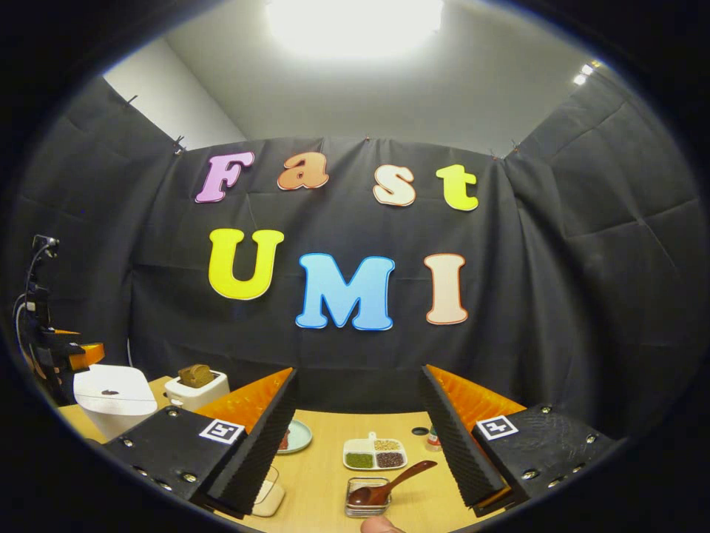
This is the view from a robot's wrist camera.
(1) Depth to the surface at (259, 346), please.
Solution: 81.1 cm
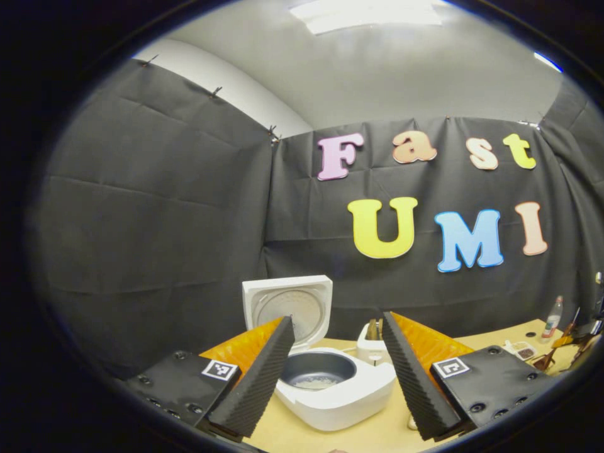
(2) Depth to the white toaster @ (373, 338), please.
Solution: 56.0 cm
